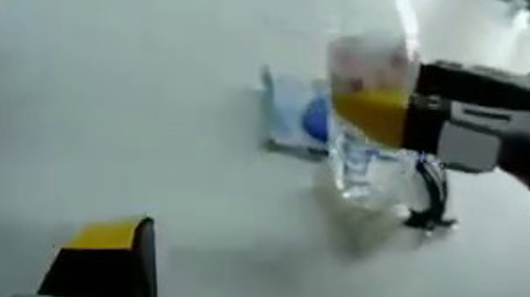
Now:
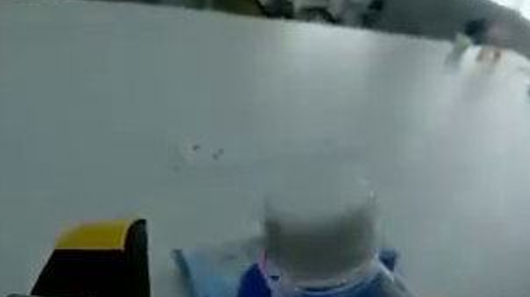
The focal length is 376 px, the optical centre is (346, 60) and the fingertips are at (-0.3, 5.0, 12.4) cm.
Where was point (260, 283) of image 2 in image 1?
[323, 112]
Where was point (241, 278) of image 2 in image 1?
[308, 104]
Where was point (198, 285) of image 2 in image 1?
[277, 99]
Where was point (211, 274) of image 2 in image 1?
[288, 95]
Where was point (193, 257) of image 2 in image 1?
[276, 78]
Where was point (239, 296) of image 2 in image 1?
[305, 116]
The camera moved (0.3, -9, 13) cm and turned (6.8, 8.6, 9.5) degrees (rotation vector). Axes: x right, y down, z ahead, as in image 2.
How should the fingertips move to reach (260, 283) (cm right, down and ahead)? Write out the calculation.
Match in image 1: (323, 112)
Lens distortion: too large to triangulate
Depth by eye: about 29.9 cm
Right of the camera: about -8.0 cm
Down from the camera: about 20.7 cm
From the fingertips = (right, down, depth) - fingertips = (-8.0, 20.7, 29.9) - (-0.3, 5.0, 12.4) = (-7.7, 15.7, 17.5) cm
Between the fingers? no
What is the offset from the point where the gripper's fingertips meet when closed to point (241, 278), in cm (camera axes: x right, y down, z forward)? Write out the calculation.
Match in image 1: (308, 104)
Lens distortion: too large to triangulate
Depth by eye: about 30.9 cm
Right of the camera: about -10.2 cm
Down from the camera: about 21.0 cm
From the fingertips = (right, down, depth) - fingertips = (-10.2, 21.0, 30.9) - (-0.3, 5.0, 12.4) = (-9.9, 16.0, 18.5) cm
Between the fingers? no
